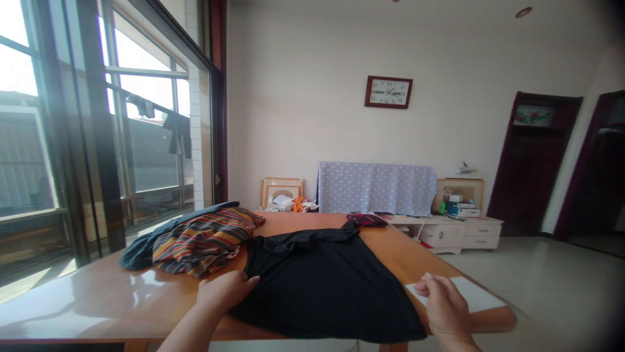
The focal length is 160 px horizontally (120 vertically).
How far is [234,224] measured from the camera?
0.662 m

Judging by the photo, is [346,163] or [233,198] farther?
[233,198]

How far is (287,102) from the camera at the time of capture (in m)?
1.669

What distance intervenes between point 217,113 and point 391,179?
76.65 inches

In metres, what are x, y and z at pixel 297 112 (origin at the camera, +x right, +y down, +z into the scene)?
(-0.175, -0.987, 1.702)

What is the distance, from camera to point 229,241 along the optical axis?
585mm

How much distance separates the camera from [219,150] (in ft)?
4.955

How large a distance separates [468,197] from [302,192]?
2357mm

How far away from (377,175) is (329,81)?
1.408 meters

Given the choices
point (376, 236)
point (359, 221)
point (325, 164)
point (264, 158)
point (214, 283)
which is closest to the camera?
point (214, 283)

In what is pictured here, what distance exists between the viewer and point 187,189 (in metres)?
3.421

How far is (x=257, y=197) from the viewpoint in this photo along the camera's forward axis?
191.5 centimetres

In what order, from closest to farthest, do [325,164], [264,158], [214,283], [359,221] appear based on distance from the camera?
[214,283] < [359,221] < [325,164] < [264,158]

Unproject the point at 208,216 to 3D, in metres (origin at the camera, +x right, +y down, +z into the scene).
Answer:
(-0.447, 0.204, 0.662)

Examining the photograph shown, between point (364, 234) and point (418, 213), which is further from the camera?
point (418, 213)

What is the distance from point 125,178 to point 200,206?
1847mm

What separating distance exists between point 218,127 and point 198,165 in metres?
0.545

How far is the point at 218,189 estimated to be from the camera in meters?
1.589

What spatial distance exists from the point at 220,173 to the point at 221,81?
3.513ft

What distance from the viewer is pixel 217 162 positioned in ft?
5.017

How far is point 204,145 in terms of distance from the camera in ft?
4.856

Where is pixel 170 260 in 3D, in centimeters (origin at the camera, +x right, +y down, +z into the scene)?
(-45.6, 33.7, 49.8)
